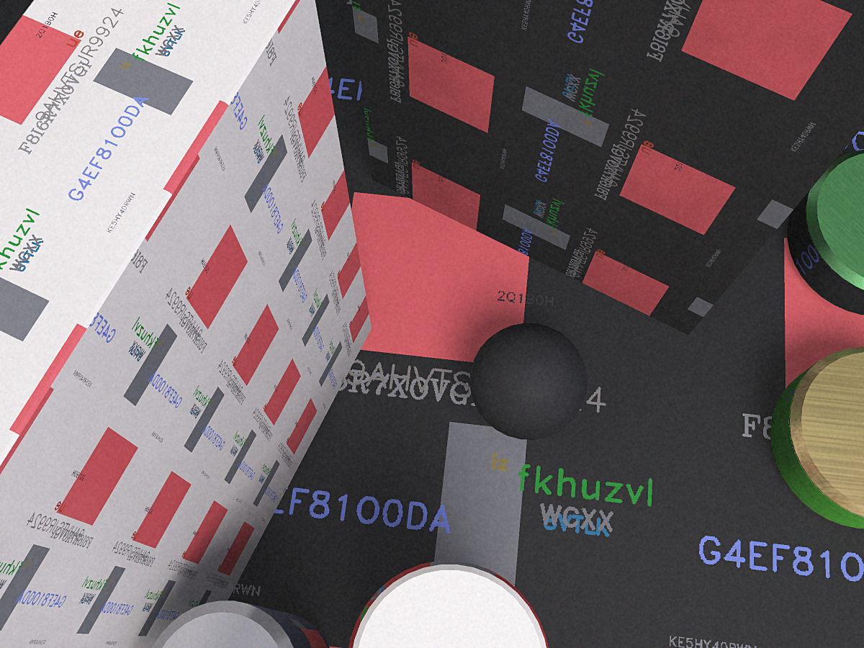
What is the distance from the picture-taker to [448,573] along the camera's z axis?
313 mm

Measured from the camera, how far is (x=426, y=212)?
51.6 cm

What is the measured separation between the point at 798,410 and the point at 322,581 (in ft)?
0.797

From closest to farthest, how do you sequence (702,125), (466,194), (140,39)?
(140,39) < (702,125) < (466,194)

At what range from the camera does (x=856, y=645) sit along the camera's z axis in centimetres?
44.3

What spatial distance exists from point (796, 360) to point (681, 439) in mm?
77

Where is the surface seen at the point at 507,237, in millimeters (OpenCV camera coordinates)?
(40, -46, 499)

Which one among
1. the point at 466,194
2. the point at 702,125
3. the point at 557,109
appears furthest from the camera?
the point at 466,194

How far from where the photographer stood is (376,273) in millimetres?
504

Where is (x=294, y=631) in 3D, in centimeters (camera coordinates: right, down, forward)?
(-5.1, 11.4, 34.6)

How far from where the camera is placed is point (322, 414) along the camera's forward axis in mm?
469

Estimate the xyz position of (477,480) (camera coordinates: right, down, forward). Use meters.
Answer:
(0.023, 0.078, 0.468)

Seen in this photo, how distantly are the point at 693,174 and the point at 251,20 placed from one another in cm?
20.0

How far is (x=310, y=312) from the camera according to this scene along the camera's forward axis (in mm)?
368

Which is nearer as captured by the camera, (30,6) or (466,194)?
(30,6)

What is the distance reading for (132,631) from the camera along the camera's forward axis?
32.7 cm

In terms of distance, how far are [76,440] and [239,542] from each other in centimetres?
21.0

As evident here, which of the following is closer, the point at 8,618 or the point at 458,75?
the point at 8,618

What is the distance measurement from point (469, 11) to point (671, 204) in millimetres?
118

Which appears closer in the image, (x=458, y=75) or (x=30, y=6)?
(x=30, y=6)

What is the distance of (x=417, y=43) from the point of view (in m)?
0.380

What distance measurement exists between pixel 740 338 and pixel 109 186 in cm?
36.8

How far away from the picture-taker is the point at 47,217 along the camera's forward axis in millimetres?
211
